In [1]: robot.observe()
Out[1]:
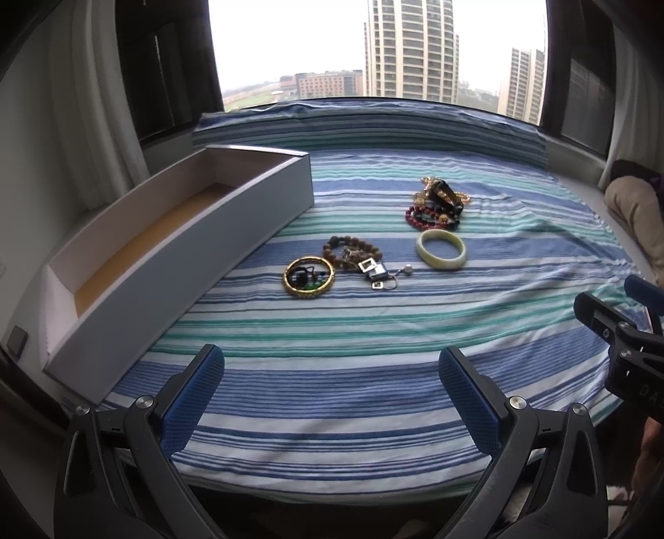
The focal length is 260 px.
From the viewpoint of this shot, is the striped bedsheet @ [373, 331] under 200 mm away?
no
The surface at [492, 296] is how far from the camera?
approximately 282 mm
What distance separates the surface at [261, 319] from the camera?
approximately 285 mm
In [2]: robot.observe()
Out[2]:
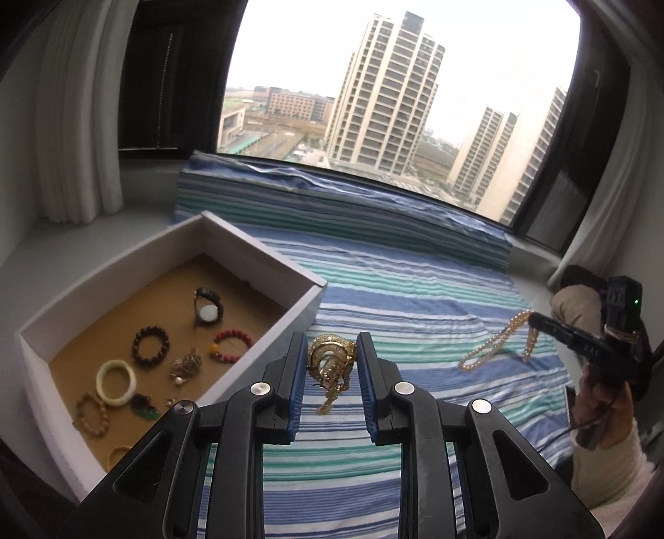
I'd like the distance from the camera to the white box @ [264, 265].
approximately 450 mm
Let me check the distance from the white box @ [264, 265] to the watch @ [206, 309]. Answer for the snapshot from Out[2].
approximately 133 mm
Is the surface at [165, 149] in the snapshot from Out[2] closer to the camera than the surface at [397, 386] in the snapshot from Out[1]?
no
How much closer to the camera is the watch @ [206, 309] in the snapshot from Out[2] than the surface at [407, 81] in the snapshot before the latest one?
233 mm
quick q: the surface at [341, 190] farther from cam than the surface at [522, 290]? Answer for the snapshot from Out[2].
no
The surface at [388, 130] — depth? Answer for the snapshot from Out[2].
approximately 717 mm
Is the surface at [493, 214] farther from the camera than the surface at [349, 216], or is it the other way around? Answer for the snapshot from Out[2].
the surface at [493, 214]
